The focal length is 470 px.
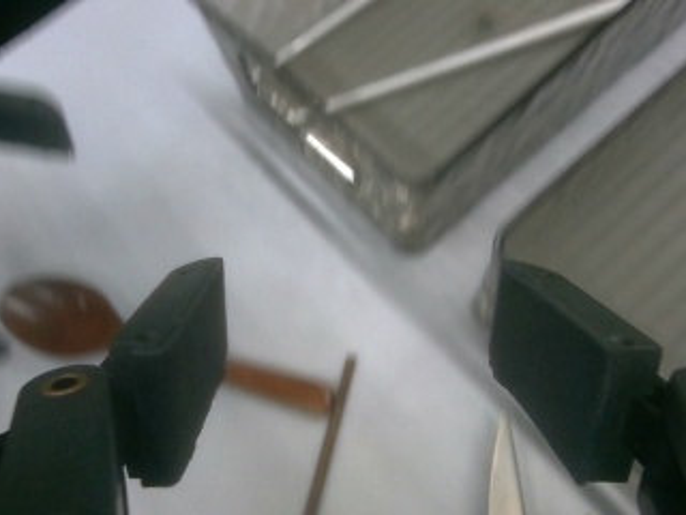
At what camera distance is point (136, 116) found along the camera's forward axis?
28.3 cm

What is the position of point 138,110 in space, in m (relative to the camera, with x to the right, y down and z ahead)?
(-0.129, -0.092, 0.285)

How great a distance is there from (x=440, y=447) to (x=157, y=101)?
25.3 centimetres

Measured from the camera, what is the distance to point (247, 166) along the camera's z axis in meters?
0.262

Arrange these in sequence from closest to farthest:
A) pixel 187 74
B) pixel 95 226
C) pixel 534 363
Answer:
pixel 534 363 → pixel 95 226 → pixel 187 74

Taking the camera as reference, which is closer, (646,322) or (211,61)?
(646,322)

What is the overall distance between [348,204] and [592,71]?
124 millimetres

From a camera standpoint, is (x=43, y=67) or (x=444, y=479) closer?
(x=444, y=479)

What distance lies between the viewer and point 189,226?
25.4 centimetres

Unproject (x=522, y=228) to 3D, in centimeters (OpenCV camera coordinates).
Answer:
(8.6, -1.4, 22.9)

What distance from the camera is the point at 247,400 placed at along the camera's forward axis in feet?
0.721

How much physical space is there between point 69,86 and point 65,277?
136 mm

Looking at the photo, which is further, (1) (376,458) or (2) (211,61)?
(2) (211,61)

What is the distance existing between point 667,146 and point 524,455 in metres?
0.163

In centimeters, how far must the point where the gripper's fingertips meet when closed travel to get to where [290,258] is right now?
13.2

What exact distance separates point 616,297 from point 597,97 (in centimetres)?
10.6

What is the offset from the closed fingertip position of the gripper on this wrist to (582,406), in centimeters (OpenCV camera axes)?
(3.5, 1.7, -3.8)

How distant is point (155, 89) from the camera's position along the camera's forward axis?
289 mm

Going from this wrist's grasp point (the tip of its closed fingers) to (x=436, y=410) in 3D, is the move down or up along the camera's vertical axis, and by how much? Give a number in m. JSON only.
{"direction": "down", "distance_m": 0.061}

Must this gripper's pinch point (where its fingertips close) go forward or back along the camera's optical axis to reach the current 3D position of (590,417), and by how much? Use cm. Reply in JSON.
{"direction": "back", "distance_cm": 4.1}

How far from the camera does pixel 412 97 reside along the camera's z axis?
0.858ft

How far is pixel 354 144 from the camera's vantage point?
0.172 m

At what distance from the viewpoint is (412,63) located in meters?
0.269

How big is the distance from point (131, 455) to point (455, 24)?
11.11 inches

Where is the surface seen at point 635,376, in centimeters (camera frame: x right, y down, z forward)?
(4.1, 1.7, 6.8)

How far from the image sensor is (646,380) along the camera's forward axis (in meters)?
0.069

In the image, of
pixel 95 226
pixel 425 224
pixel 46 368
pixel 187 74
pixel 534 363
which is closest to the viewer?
pixel 534 363
